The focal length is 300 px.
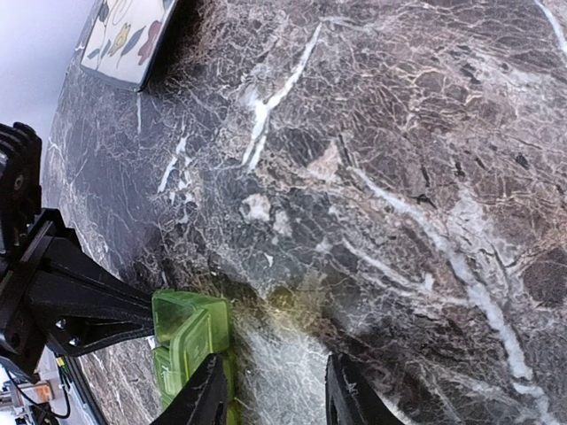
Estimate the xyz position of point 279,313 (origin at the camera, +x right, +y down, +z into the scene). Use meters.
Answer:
(0.002, 0.041, 0.119)

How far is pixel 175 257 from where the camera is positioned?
163mm

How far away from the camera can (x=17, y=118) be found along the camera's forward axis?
0.382 meters

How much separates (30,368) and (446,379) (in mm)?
199

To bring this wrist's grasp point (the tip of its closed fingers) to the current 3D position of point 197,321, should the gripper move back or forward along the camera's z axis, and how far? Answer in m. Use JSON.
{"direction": "forward", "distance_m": 0.022}

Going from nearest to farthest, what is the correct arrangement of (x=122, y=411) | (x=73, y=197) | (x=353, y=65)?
(x=353, y=65), (x=122, y=411), (x=73, y=197)

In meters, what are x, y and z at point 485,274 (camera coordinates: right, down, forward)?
(0.063, 0.018, 0.075)

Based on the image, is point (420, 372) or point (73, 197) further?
point (73, 197)

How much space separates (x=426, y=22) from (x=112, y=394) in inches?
14.40

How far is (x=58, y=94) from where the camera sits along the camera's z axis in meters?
0.406

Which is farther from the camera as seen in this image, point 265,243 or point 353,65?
point 265,243

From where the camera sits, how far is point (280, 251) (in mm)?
120

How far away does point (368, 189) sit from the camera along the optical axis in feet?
0.323

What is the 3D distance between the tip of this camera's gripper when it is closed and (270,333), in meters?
0.028

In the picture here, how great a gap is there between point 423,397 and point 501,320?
0.037 meters

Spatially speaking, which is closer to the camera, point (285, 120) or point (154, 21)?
point (285, 120)

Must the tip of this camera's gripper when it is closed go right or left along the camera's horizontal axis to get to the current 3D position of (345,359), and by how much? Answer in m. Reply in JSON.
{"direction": "right", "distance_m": 0.021}

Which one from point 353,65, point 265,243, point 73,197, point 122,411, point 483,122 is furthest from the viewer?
point 73,197

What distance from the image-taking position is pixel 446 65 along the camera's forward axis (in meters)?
0.081

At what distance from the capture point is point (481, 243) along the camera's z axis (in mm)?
76

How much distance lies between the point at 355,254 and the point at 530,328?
64mm

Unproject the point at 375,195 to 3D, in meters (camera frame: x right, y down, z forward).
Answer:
(0.033, -0.006, 0.097)

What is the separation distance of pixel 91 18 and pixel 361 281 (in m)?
0.512

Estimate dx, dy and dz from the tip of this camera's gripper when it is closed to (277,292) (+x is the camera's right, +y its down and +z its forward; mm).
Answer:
(1, -20, 26)

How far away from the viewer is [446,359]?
0.079 m

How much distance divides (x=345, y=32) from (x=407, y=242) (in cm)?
8.3

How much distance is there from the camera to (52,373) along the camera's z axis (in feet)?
1.510
